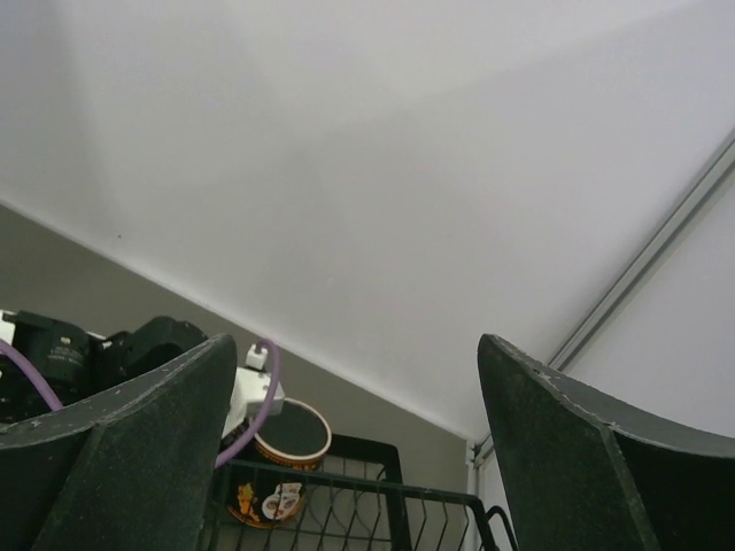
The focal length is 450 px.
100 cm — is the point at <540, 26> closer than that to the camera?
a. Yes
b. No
a.
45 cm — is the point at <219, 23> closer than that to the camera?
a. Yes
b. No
b.
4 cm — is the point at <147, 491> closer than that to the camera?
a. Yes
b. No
b.
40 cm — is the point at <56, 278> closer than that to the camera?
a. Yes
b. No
b.
